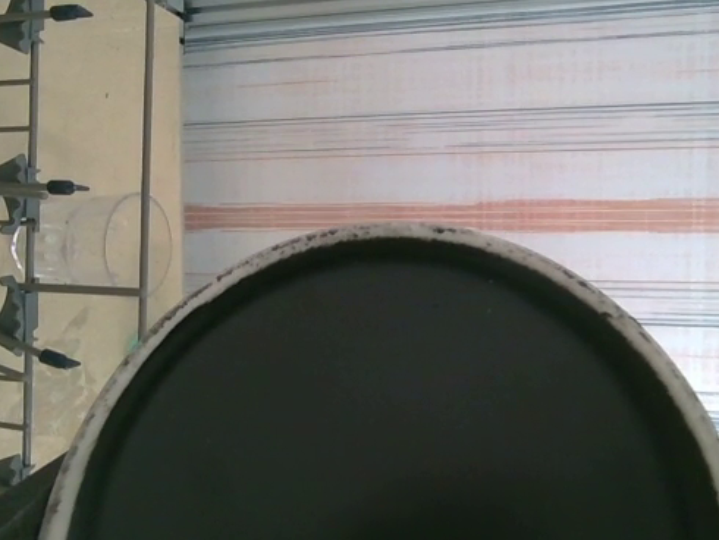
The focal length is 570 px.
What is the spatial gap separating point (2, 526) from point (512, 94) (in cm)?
63.9

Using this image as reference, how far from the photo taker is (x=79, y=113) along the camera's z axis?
0.501 metres

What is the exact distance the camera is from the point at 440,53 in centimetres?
64.4

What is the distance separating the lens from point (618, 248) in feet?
2.034

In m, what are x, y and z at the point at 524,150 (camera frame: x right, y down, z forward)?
(0.187, -0.135, 0.633)

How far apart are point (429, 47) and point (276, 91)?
193 mm

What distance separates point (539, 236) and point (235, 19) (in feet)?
1.462

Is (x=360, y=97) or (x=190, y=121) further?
(x=190, y=121)

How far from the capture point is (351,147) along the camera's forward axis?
2.234 ft

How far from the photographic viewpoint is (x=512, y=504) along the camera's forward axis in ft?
0.287

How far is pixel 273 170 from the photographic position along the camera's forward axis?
27.86 inches

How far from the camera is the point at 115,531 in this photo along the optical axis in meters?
0.089

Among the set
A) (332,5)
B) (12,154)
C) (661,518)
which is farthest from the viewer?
(332,5)

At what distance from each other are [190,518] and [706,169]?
0.654 meters

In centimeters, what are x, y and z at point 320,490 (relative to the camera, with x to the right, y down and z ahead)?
(-0.6, 3.5, 9.1)

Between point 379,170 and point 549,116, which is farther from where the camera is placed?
point 379,170

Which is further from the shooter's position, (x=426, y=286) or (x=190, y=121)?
(x=190, y=121)

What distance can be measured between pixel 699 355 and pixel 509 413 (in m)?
0.630

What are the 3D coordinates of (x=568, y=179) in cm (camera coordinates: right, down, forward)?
(23.4, -10.1, 62.5)

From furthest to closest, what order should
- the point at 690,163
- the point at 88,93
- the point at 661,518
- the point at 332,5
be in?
the point at 332,5, the point at 690,163, the point at 88,93, the point at 661,518

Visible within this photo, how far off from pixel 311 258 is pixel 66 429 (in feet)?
1.615

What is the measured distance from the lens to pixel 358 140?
678 mm

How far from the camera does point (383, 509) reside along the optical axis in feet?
0.296
